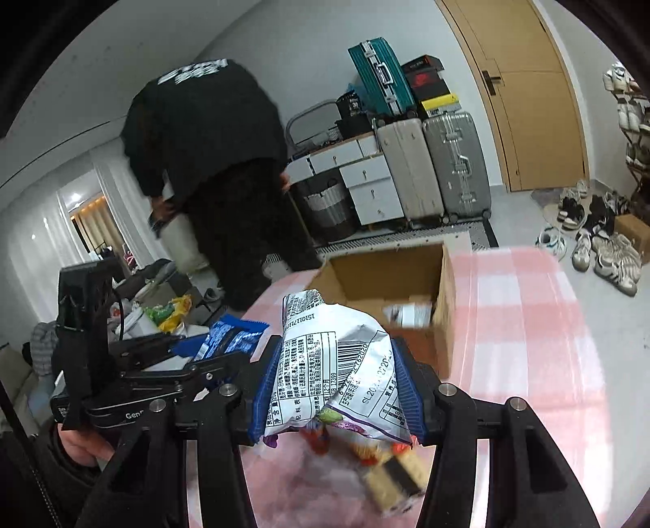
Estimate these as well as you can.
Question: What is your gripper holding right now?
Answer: A white printed snack packet

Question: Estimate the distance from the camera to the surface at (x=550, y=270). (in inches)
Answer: About 13.7 inches.

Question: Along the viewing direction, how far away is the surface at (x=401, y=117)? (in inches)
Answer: About 61.6 inches.

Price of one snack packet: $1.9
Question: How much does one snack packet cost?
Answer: One snack packet costs $1.9.

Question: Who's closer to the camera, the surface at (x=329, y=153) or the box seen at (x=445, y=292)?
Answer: The box seen at (x=445, y=292).

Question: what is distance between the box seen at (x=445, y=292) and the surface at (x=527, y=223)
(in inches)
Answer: About 69.6 inches.

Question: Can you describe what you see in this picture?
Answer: A room with a checked cloth-covered table, an open container on it, a packet up close, a person in dark clothes, stacked suitcases, and shoes near a door.

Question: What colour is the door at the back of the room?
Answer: The door is light brown.

